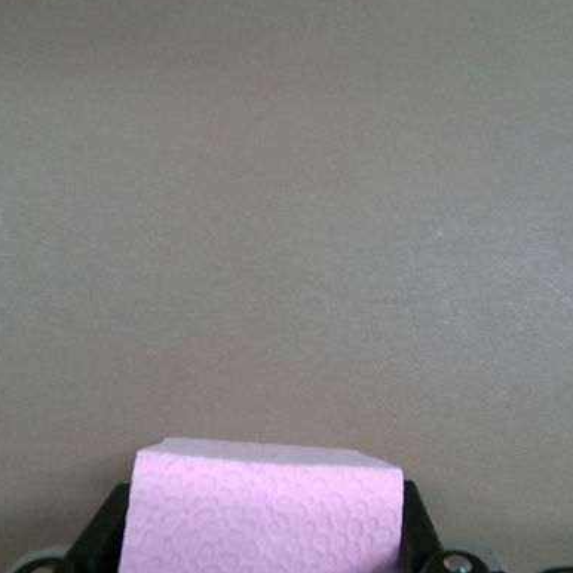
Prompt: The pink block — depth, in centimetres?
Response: 12.8 cm.

